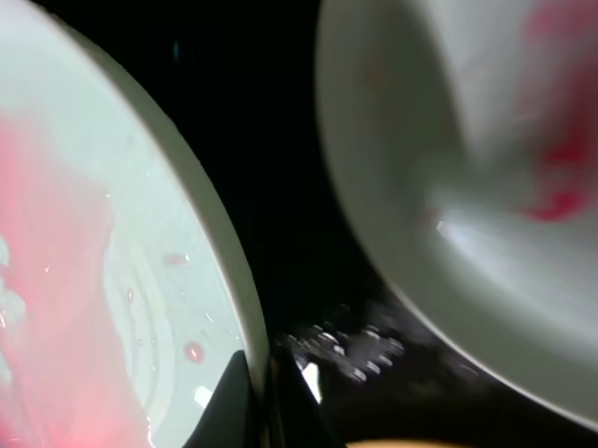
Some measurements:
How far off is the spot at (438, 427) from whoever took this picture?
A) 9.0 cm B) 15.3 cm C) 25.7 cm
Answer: B
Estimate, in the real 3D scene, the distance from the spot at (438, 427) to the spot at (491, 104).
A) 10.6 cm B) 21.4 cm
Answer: A
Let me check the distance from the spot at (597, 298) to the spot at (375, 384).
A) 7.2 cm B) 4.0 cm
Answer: A
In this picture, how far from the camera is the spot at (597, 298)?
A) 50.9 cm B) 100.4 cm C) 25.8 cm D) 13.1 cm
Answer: D
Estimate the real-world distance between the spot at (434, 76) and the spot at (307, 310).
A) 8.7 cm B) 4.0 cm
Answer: A
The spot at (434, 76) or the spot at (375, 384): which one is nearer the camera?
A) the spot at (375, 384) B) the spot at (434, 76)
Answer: B
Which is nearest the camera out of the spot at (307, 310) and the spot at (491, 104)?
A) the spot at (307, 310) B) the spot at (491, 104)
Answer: B
